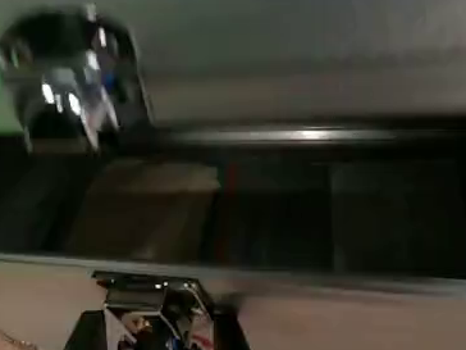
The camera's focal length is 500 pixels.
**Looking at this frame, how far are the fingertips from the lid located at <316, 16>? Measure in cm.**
Looks like 10.6 cm.

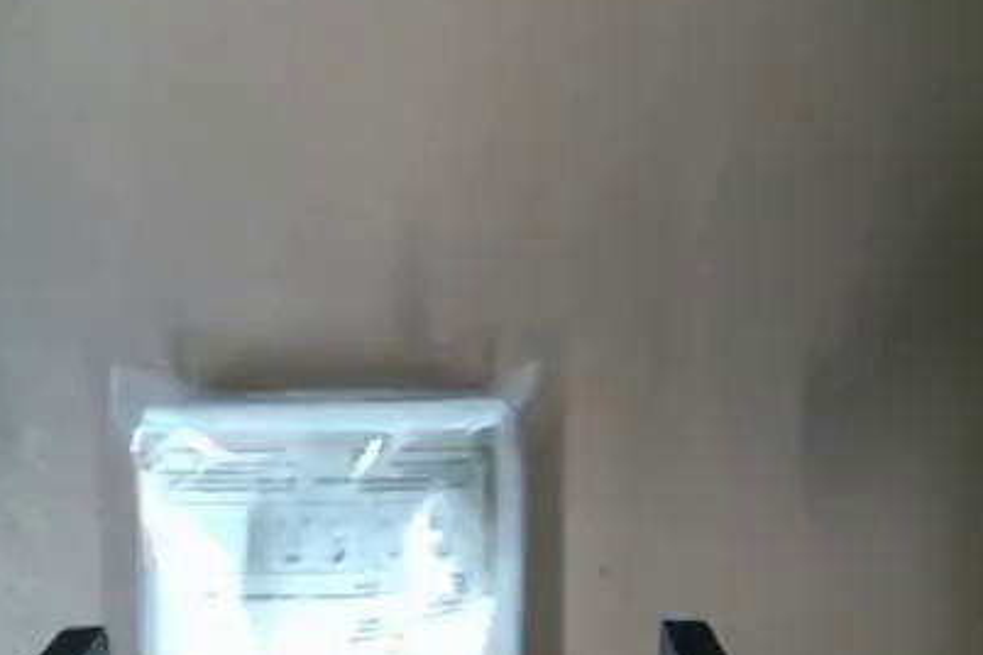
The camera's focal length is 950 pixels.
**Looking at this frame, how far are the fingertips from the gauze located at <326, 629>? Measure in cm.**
Looks like 4.2 cm.

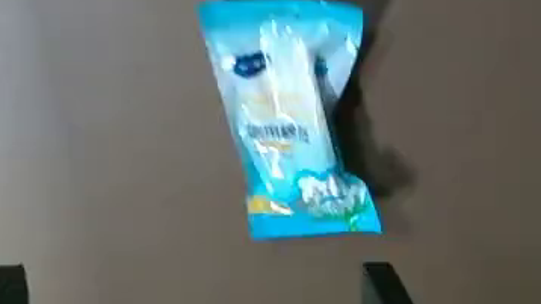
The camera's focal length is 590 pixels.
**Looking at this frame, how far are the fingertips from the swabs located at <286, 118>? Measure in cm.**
Looks like 20.6 cm.

